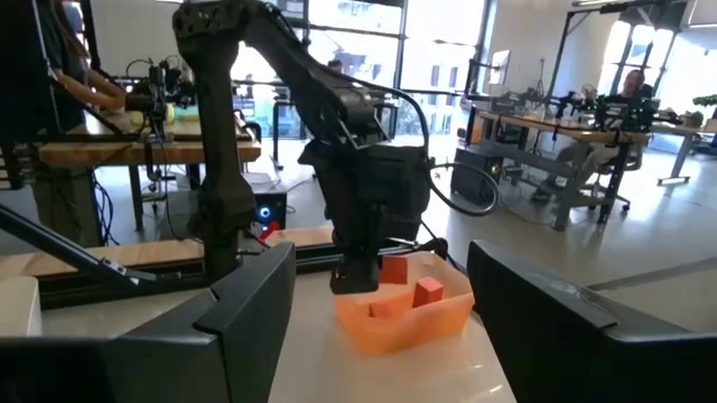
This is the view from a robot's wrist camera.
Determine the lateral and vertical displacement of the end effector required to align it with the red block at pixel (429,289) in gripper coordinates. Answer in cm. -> 9.2 centimetres to the right; 24.4 centimetres down
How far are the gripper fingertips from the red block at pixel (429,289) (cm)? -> 42.5 centimetres
